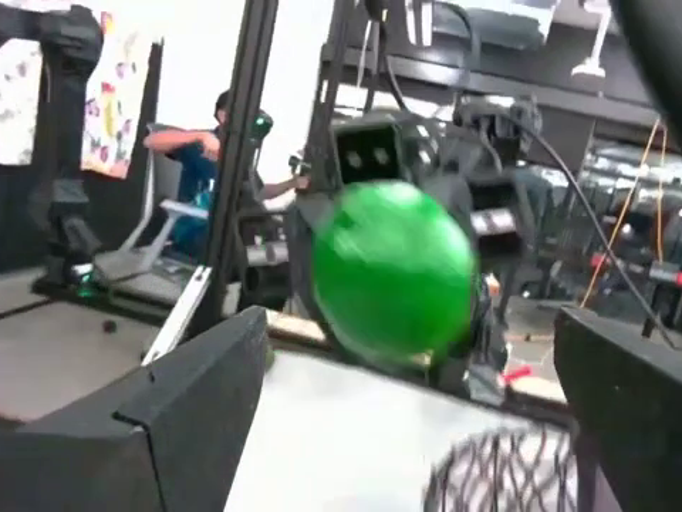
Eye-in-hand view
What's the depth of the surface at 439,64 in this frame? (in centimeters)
363.6
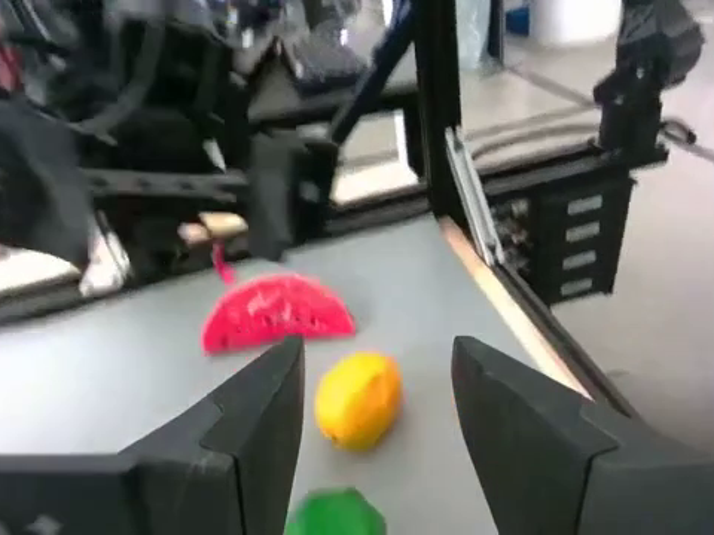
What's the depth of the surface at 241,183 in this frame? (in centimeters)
24.6
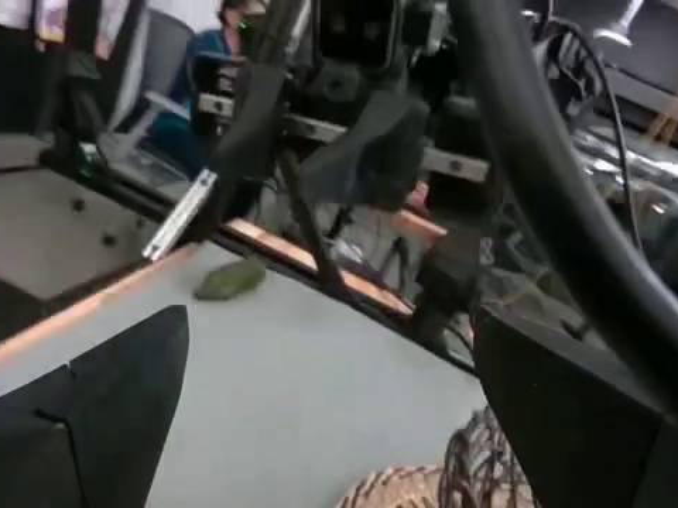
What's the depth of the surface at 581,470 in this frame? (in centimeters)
7.6
